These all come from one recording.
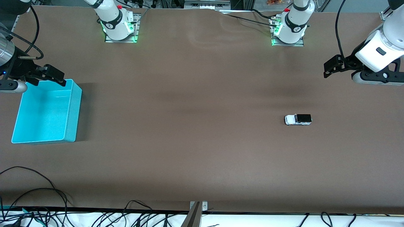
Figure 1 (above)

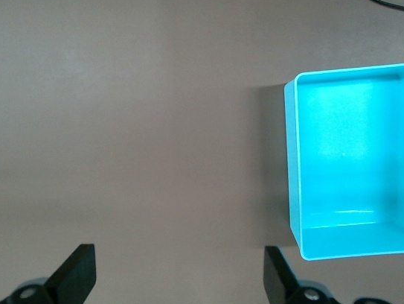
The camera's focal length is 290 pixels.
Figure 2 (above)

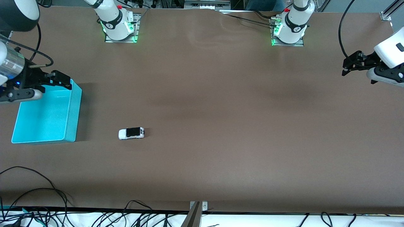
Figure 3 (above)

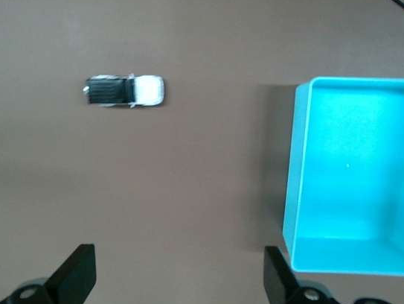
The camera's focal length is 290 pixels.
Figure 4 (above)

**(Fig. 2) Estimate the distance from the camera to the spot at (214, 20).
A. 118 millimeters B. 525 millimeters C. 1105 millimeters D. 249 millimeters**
B

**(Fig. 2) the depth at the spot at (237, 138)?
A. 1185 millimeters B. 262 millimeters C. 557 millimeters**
C

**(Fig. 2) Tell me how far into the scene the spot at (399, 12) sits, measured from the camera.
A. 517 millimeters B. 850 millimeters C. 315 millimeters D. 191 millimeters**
A

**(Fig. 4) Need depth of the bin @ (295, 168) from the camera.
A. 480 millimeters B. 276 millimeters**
A

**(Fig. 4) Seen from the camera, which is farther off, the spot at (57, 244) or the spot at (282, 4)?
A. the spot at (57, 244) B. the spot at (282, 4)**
A

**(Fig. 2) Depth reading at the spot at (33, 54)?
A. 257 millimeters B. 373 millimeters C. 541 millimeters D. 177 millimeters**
C

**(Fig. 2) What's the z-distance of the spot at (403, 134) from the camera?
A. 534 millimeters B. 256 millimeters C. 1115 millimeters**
A

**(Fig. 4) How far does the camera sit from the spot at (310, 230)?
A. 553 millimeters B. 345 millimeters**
A

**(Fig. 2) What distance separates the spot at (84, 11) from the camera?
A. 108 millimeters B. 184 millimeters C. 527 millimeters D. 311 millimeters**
C

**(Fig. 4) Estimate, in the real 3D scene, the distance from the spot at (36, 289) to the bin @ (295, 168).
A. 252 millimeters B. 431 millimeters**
B

